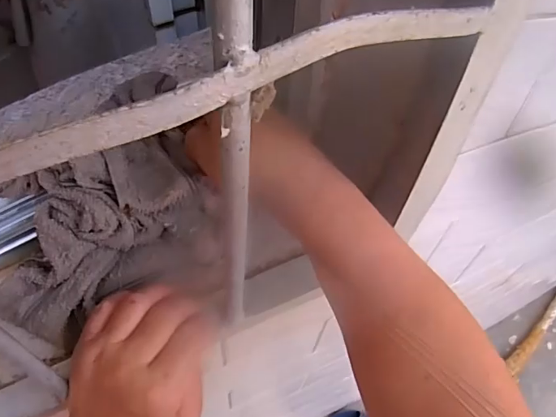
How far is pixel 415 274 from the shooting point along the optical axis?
0.812 feet

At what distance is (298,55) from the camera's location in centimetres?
15.0

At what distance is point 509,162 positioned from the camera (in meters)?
0.335

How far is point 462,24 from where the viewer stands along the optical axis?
178mm

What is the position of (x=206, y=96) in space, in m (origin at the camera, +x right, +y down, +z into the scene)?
(-0.020, -0.033, 0.142)

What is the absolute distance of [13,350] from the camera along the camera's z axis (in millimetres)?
203

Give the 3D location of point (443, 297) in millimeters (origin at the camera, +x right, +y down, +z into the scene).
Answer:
(86, 42, 244)

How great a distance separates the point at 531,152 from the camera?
0.339 m

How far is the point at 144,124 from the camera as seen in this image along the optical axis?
138 mm

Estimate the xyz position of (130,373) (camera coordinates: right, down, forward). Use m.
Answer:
(-0.079, 0.086, 0.245)

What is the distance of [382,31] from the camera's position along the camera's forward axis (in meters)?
0.161

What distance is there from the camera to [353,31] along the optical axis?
154 mm
